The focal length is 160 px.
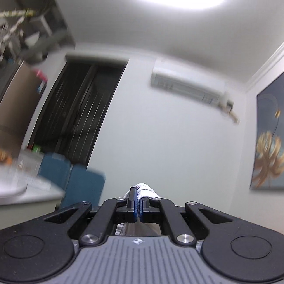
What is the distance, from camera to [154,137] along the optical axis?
1.637 m

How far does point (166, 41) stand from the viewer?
169.3 cm

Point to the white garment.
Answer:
[144, 189]

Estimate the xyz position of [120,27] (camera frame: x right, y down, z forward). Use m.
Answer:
(-0.258, -1.423, 1.637)

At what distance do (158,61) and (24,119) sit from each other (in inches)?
67.85

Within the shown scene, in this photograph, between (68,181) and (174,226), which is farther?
(68,181)

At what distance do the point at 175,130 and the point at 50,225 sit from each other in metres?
1.646

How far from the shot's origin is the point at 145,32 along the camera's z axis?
1652 mm

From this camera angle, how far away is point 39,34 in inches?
67.25

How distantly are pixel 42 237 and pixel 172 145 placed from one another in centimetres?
159.9

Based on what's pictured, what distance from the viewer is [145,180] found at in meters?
1.530

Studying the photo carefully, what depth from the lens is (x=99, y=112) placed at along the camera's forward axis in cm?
182.9

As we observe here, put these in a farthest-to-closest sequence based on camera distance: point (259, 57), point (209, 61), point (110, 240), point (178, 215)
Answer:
point (209, 61)
point (259, 57)
point (178, 215)
point (110, 240)

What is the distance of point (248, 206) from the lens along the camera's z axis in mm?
1190

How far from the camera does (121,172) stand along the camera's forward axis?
1557 mm

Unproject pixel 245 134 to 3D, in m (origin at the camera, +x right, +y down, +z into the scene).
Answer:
(1.206, -0.109, 1.626)

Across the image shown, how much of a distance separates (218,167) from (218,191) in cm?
25.0

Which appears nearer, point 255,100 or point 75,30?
point 255,100
